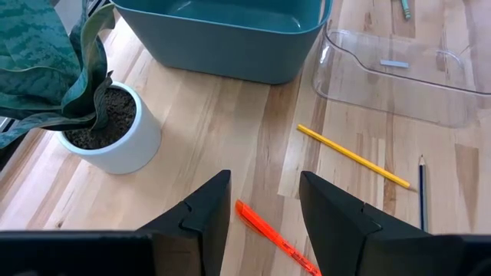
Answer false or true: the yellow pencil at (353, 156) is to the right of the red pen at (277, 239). True.
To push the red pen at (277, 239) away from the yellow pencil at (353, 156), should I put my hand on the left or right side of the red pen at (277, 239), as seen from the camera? Right.
